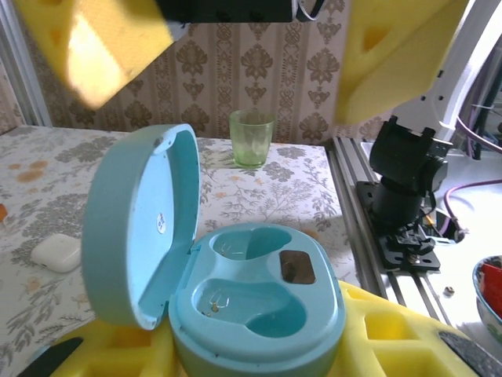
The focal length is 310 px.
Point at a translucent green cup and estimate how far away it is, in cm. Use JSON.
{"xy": [251, 137], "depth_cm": 54.3}
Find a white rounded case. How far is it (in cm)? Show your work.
Pixel: (55, 253)
Edges: (52, 270), (62, 234)
Size in the image = √((62 - 52)² + (270 - 234)²) = 37 px
True size ≈ 4.6 cm
Depth = focal length · true size / size in the image = 310 · 4.6 / 37 = 38.5 cm
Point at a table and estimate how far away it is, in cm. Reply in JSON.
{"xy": [290, 184], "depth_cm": 53.8}
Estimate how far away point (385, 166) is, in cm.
38.9
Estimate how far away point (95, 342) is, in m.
0.061
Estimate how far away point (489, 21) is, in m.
0.307
